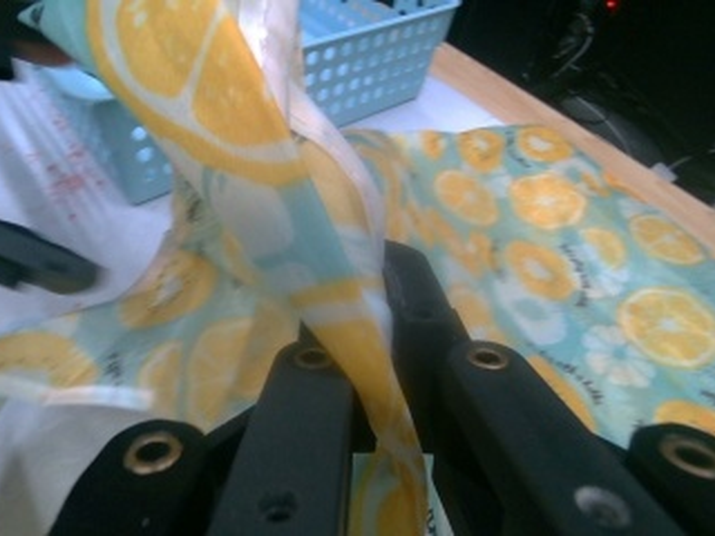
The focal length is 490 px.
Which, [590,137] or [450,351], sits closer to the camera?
[450,351]

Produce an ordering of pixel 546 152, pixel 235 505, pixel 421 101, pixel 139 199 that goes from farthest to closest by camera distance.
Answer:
pixel 421 101 → pixel 546 152 → pixel 139 199 → pixel 235 505

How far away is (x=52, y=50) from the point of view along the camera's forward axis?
153 mm

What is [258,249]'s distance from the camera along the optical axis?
0.073m

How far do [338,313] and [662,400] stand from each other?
0.251 m

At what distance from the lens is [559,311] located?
0.284 meters

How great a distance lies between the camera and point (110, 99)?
0.229 meters

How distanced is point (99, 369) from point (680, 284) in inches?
12.41

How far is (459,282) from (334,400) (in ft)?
0.758

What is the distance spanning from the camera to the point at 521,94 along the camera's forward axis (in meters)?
0.499

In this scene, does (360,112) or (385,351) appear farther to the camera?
(360,112)

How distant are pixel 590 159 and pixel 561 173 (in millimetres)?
38

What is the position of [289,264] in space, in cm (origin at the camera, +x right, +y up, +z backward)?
(-1.0, 0.1, -7.3)

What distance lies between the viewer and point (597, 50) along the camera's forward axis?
1707 mm

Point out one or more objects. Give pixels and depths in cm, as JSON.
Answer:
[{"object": "blue basket", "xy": [376, 52], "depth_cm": 34.3}]

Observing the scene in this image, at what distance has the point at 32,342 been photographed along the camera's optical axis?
170mm

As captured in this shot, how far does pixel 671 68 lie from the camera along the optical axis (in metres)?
1.553

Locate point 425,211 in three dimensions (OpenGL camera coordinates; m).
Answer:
(0.044, 0.037, -0.322)
